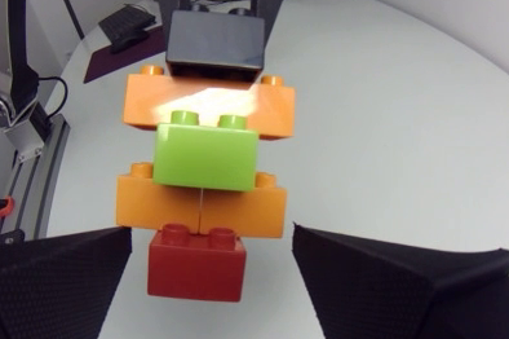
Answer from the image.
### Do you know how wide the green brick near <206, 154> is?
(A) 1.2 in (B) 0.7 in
B

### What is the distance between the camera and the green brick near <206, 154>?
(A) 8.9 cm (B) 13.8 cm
A

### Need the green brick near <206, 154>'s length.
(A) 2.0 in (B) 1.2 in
B

